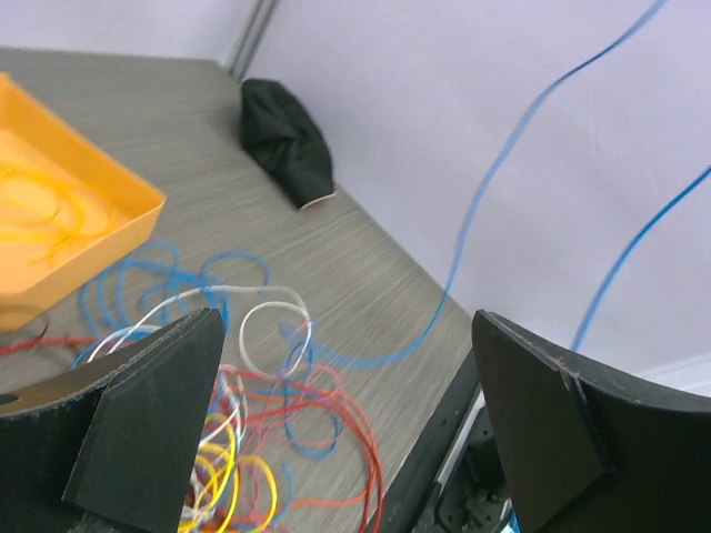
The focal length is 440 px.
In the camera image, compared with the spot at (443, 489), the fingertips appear higher.
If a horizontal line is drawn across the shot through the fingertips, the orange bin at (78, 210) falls above it.
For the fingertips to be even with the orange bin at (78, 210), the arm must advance 25.2 centimeters.
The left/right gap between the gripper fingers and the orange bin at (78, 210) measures 28.1 centimeters to the left.
